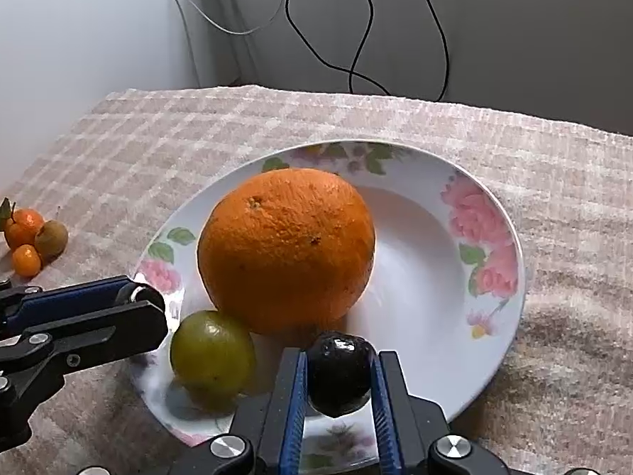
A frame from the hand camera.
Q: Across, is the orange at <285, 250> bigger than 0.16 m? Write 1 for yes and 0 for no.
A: 0
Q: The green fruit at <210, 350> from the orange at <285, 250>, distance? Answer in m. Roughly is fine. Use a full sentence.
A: Between the green fruit at <210, 350> and the orange at <285, 250>, the distance is 0.05 m.
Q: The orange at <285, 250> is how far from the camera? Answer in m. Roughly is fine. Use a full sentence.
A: Looking through the camera, the orange at <285, 250> is about 0.16 m away.
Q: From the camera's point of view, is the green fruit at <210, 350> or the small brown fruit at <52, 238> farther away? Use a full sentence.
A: Seen from the camera, of the small brown fruit at <52, 238> and the green fruit at <210, 350> the further one is the small brown fruit.
